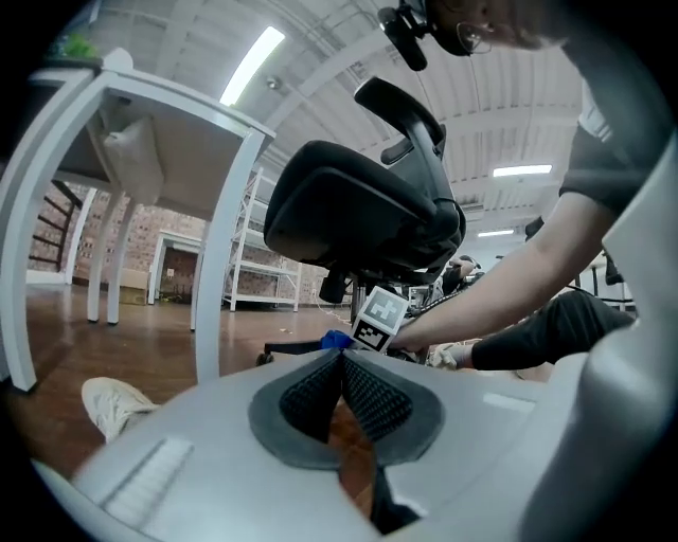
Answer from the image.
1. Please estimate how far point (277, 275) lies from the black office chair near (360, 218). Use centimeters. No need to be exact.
280cm
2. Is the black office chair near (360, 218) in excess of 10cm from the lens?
yes
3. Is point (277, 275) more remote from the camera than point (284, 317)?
yes
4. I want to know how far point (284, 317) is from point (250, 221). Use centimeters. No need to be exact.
178cm
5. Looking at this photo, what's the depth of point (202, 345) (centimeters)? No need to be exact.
26cm
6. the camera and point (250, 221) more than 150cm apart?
yes
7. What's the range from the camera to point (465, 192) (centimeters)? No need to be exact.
351cm
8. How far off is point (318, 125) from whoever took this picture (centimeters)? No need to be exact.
217cm
